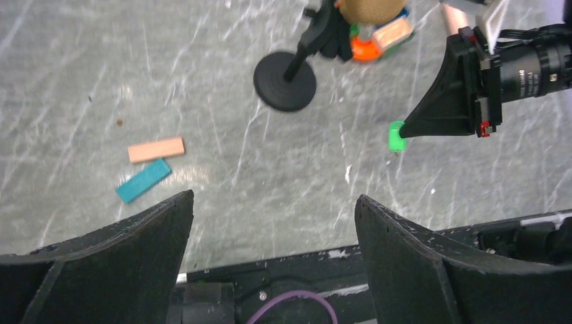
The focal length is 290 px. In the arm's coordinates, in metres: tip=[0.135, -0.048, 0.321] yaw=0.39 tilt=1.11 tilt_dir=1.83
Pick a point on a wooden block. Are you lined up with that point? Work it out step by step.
Wooden block: at (150, 151)
Where the gripper would land if lowered straight down: (225, 215)
Error right in the picture: about -0.114 m
Error up in the picture: about 0.087 m
Picture right, in the arm's axes = (cos(yaw), sin(yaw)) = (cos(0.39), sin(0.39)) = (0.925, 0.380)
Picture up, in the arm's axes = (-sin(yaw), cos(yaw)) = (-0.380, 0.925)
Move = error right * picture right + error up * picture up = -0.114 * (0.925, 0.380) + 0.087 * (-0.380, 0.925) = (-0.139, 0.037) m
Target = tip + move = (0.135, -0.048) + (-0.139, 0.037) = (-0.004, -0.011) m
Distance to move = sqrt((-0.139)^2 + 0.037^2) = 0.144 m
Lined up (within 0.02 m)? 0.144 >= 0.02, so no
